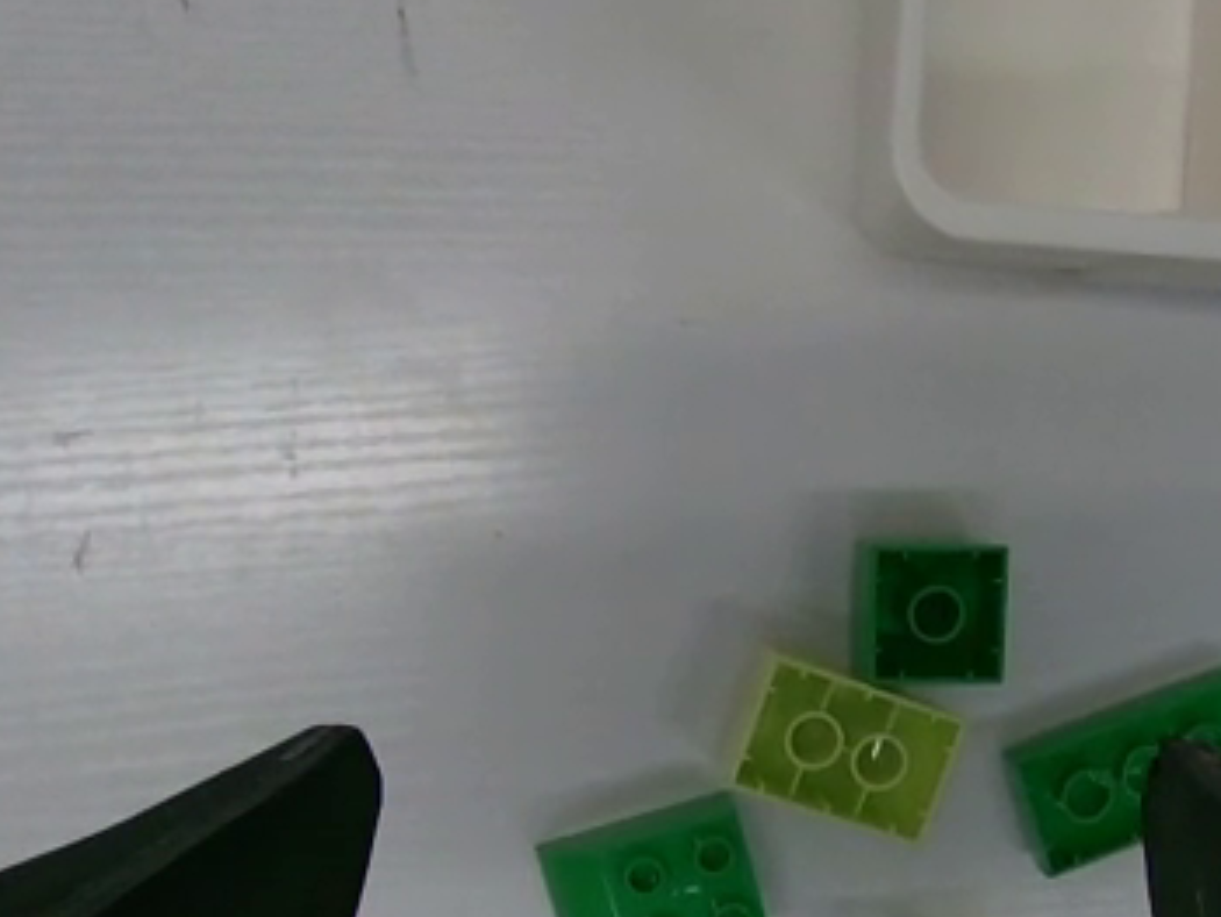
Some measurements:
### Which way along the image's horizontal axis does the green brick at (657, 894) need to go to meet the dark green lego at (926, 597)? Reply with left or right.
right

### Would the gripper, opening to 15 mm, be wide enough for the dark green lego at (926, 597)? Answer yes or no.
no

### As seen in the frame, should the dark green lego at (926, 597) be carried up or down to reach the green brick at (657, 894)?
down

